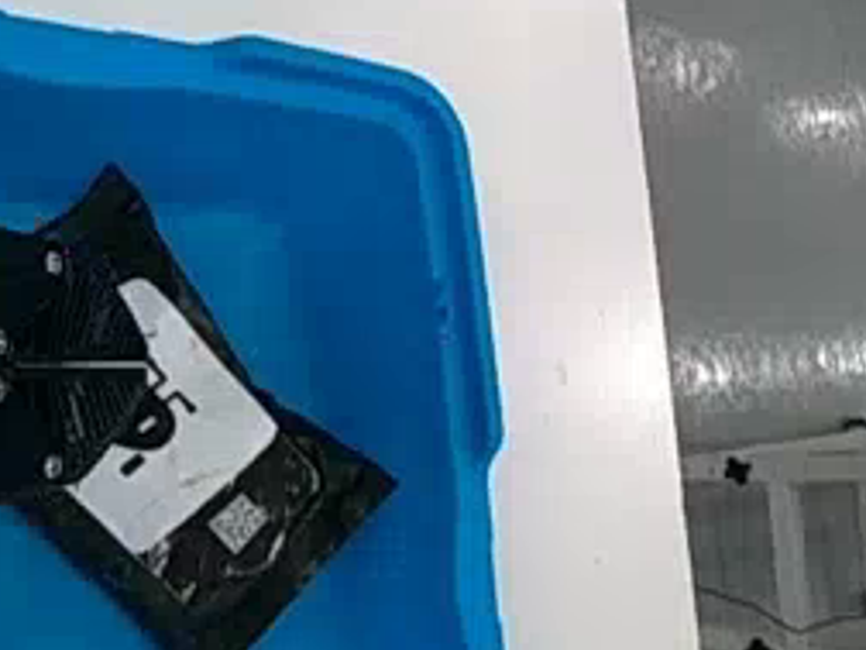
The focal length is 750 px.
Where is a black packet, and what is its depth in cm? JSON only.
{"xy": [225, 496], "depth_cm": 22.1}
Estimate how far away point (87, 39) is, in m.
0.188
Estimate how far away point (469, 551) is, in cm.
23.3
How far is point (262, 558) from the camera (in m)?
0.230
